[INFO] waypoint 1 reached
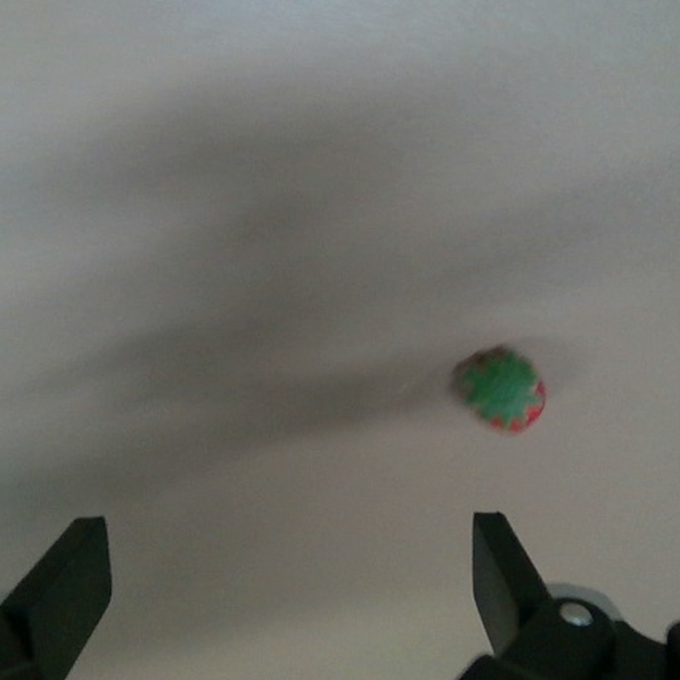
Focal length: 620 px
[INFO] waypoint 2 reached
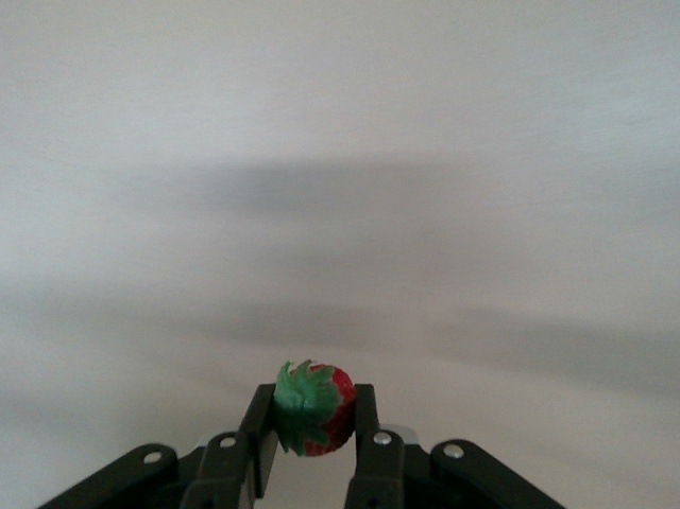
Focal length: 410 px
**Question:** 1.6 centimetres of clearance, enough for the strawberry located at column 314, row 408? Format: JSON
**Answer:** {"estimate": false}

